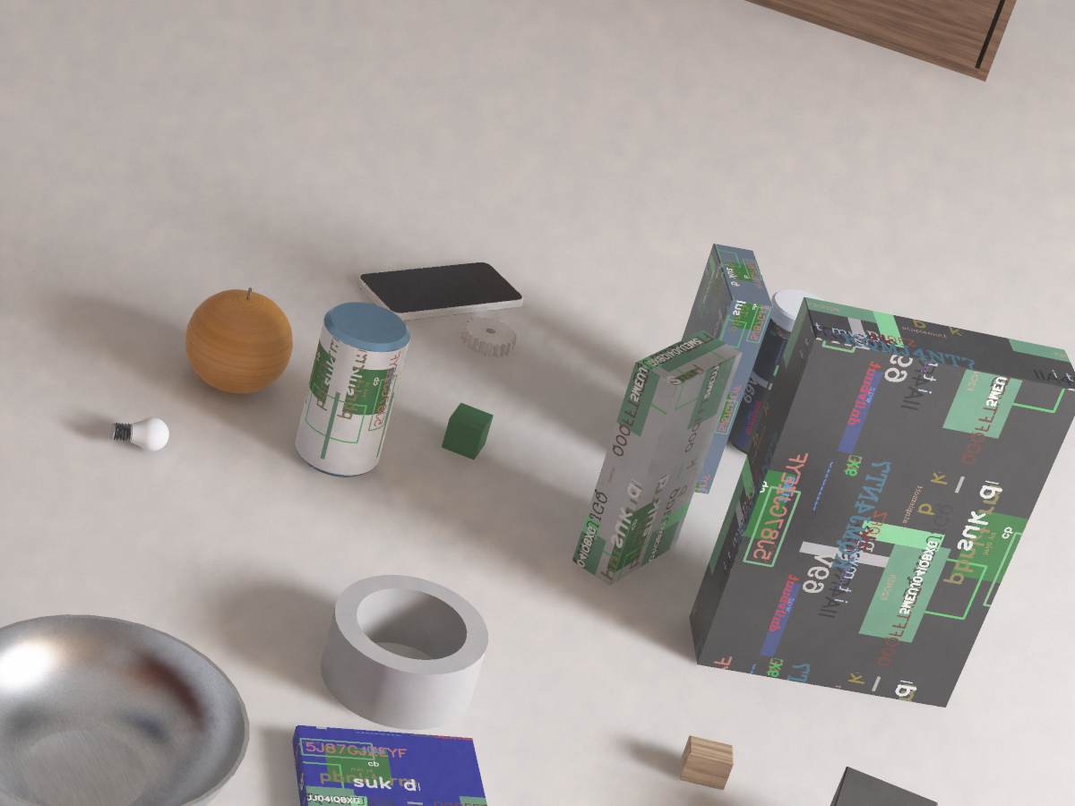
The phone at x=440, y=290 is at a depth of 2.02 m.
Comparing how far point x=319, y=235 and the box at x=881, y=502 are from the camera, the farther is point x=319, y=235.
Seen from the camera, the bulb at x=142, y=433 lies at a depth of 1.70 m.
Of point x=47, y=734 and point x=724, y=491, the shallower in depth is point x=47, y=734.
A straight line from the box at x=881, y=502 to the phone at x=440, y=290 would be 0.56 m long.
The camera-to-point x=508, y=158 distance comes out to 2.30 m.
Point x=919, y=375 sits 1.54 m from the camera.
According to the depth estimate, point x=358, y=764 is 1.46 m from the camera.
